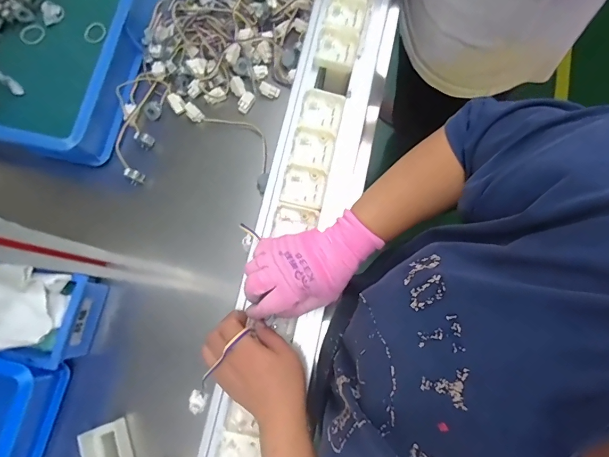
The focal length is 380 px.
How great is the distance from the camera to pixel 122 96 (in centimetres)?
62.2

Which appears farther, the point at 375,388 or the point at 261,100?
the point at 261,100

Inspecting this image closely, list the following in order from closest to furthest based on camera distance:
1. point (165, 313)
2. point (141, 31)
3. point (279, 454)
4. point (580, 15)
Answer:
1. point (279, 454)
2. point (580, 15)
3. point (141, 31)
4. point (165, 313)

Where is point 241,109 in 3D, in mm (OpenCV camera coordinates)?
(-102, -194, 620)

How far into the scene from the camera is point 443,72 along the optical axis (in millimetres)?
644

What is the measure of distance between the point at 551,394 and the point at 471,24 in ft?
1.86

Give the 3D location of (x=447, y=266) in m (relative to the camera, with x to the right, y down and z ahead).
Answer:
(0.103, 0.028, 0.267)

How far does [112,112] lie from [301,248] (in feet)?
1.45

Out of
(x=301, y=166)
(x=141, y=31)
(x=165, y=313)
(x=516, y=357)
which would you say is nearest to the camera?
(x=516, y=357)

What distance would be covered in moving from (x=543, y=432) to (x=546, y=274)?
79 millimetres

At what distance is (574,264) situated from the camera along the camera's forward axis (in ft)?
0.62

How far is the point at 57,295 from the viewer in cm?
50.2

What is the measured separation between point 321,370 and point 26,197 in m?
0.67

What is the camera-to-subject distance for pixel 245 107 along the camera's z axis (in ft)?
2.03

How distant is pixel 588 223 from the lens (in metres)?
0.19

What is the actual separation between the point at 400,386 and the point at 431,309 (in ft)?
0.19

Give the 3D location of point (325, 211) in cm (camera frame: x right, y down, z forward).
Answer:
(4.0, -3.1, 69.9)

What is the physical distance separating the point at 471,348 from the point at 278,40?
589 mm

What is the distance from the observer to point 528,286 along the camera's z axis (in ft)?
0.68

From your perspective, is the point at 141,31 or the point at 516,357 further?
the point at 141,31

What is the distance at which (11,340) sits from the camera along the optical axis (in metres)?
0.48

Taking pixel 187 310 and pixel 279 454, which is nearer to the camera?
pixel 279 454

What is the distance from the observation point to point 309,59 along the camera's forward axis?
496 mm
